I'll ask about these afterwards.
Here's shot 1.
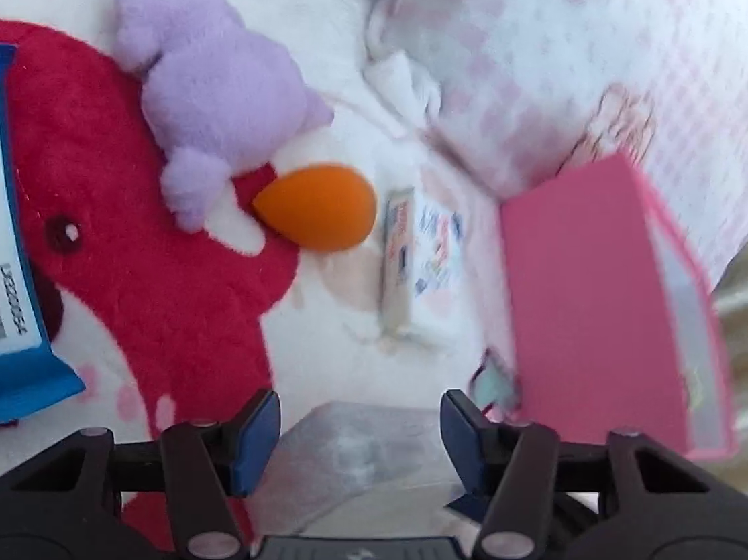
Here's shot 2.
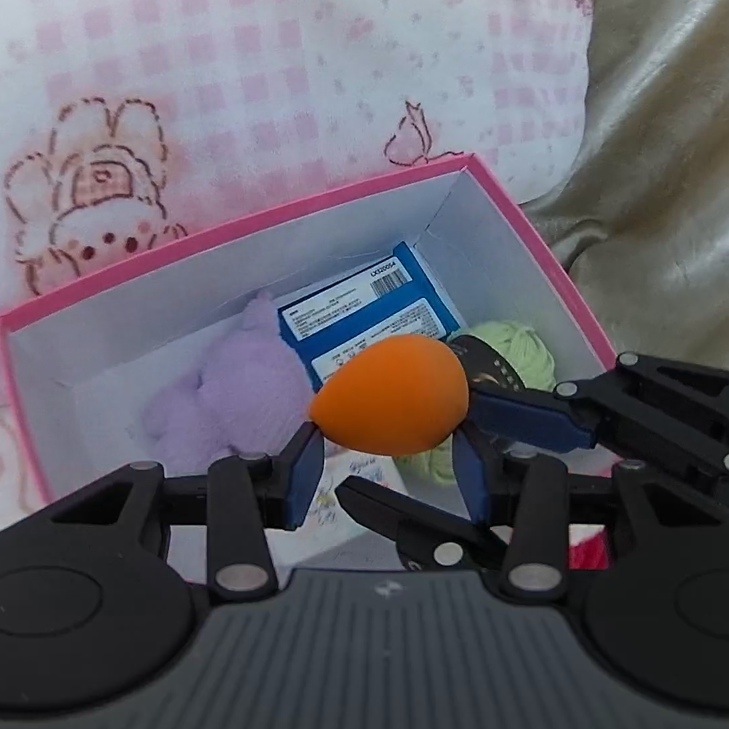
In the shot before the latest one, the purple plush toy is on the left.
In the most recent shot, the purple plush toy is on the left.
